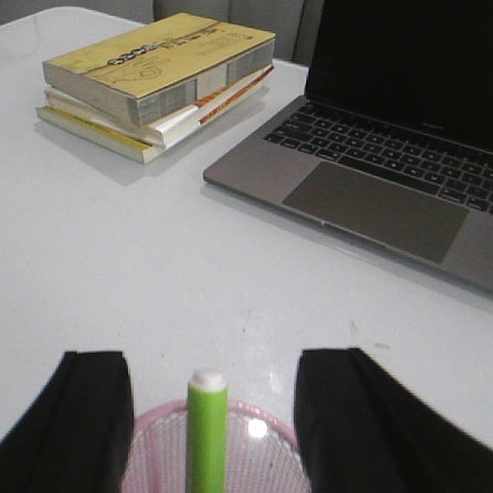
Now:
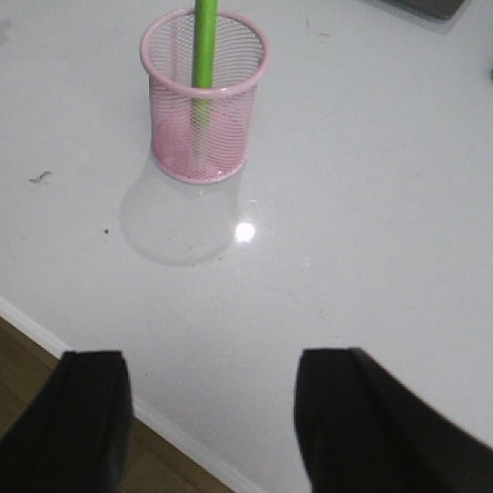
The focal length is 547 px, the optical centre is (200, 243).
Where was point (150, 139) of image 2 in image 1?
out of view
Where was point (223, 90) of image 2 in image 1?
out of view
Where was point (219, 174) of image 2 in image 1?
out of view
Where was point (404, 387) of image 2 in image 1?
on the gripper
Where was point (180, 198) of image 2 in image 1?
out of view
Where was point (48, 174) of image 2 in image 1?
out of view
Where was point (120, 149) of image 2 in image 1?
out of view
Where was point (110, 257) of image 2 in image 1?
out of view
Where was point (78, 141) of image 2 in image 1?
out of view
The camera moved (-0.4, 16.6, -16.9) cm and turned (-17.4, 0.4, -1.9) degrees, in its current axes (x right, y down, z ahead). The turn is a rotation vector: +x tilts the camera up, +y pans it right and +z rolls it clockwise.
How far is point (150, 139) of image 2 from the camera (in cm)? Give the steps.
In image 1: out of view, so can't triangulate
Estimated depth ≈ 45.0 cm
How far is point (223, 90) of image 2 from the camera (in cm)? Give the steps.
In image 1: out of view, so can't triangulate
Estimated depth ≈ 35.4 cm
